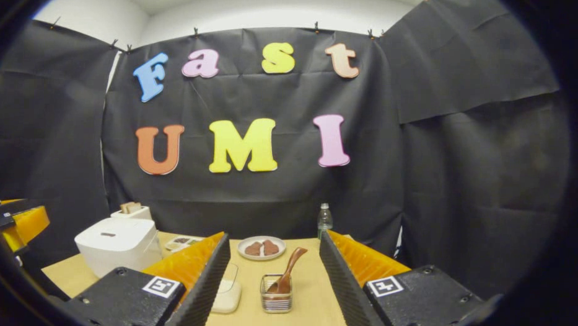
### Compute the depth of the surface at [370, 290] in camera coordinates. [meters] Reply in plain English.
0.067 m from the camera.

### Camera-to-surface at [310, 126] range? [meters] Reply in plain English.
Somewhere near 1.036 m.

### I'd like the distance from the camera to the surface at [139, 32]. [meters] Reply in plain English.
0.945 m from the camera.

### how far away is the surface at [310, 126] from the surface at [370, 290]
[meters] Reply in plain English.
1.011 m or so.

### Is the camera more than 2 m away from the surface at [368, 119]? (yes/no)
no

### Depth estimate for the surface at [267, 181], please. [meters] Reply in plain English.
I'd say 1.013 m.

### How far away does the surface at [225, 44] sit from the point where this was shot? [meters] Reply in plain English.
I'd estimate 0.989 m.

